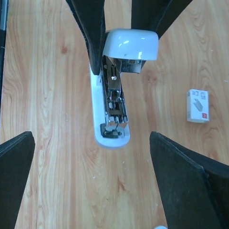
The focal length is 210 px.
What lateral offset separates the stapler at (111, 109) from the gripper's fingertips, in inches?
right by 0.8 in
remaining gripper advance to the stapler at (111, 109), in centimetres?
approximately 2.2 cm
